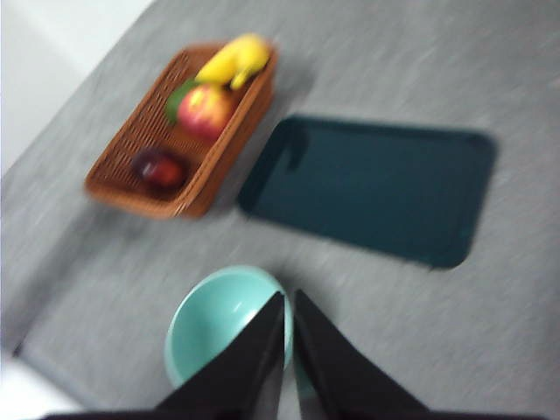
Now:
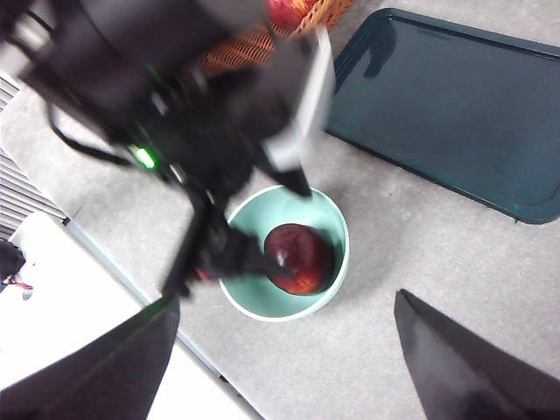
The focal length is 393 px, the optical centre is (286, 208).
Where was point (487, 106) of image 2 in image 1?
[387, 178]
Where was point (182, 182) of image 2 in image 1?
moved
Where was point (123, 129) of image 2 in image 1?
moved
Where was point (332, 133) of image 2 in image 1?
[264, 221]
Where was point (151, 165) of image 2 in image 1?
moved
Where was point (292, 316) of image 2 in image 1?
hidden
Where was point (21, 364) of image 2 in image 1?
out of view
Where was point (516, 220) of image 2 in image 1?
[432, 268]
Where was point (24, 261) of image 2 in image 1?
out of view
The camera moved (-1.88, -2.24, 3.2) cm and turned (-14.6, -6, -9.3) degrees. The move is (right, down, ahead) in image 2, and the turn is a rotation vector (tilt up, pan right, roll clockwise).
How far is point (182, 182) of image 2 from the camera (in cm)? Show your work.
Match in image 1: it moved, so can't triangulate
Depth ≈ 22.0 cm
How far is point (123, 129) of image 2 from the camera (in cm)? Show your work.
Match in image 1: it moved, so can't triangulate
Depth ≈ 19.3 cm
